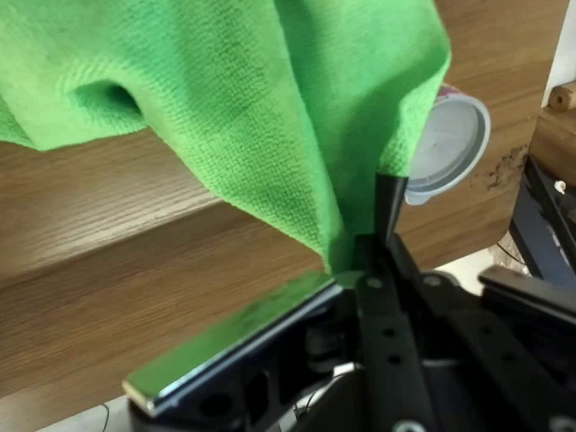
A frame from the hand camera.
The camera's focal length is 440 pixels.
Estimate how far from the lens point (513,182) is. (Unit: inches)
14.9
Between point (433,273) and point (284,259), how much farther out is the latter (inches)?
8.4
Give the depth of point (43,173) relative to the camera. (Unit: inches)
9.6
